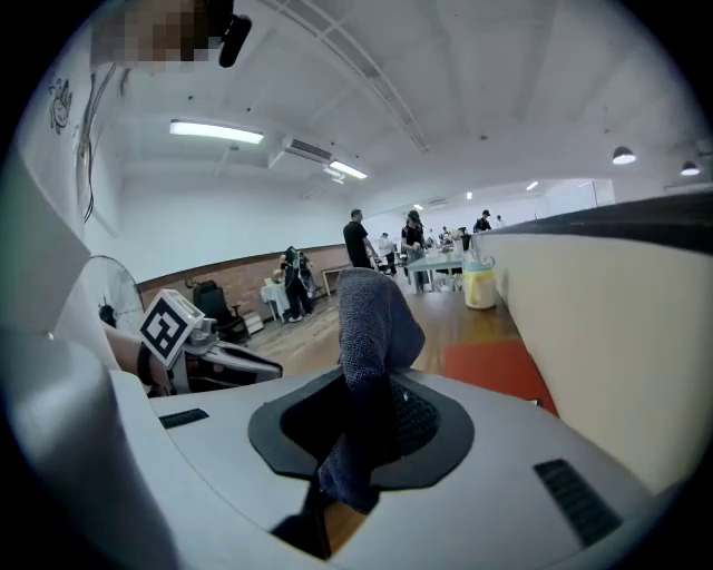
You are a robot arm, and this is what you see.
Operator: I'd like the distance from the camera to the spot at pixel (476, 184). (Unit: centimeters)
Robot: 332.4 centimeters
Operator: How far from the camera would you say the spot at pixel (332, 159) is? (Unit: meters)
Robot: 2.769 meters
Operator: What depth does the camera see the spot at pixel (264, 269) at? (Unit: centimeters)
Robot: 317.3 centimeters
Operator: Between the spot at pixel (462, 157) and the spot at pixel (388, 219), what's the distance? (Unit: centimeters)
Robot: 282.9 centimeters
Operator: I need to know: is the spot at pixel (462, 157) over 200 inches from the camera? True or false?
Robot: False
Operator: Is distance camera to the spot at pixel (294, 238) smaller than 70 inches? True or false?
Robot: False
